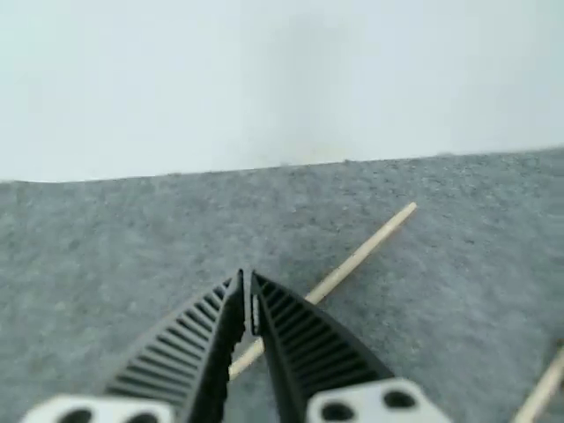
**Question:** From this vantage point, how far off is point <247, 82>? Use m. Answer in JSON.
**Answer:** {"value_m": 0.235}

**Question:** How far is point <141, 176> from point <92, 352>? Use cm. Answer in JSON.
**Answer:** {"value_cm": 12.0}

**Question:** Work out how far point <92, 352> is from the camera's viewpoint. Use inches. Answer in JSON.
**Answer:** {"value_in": 8.2}

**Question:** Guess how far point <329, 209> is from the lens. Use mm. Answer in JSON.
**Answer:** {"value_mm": 271}

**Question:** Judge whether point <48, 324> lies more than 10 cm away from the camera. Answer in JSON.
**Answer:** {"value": true}

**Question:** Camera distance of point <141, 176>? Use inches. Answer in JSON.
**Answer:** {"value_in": 11.0}

